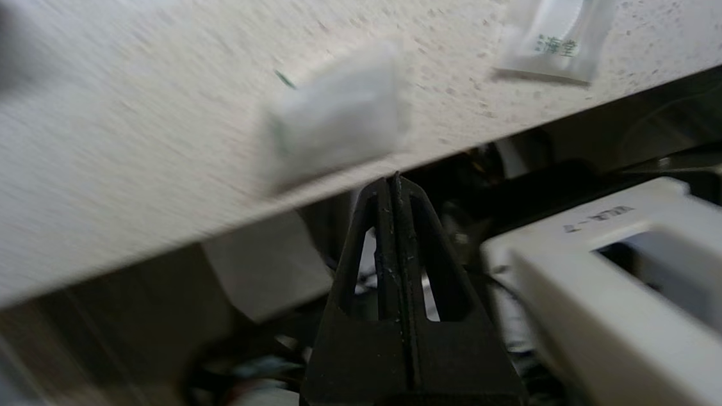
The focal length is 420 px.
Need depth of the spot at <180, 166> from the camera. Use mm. 243 millimetres.
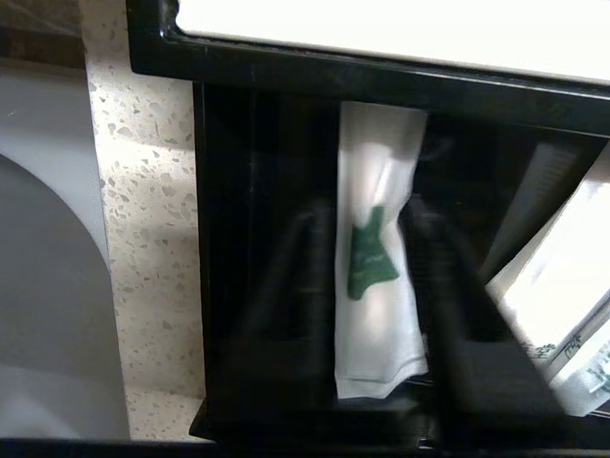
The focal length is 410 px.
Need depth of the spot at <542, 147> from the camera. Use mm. 123 millimetres.
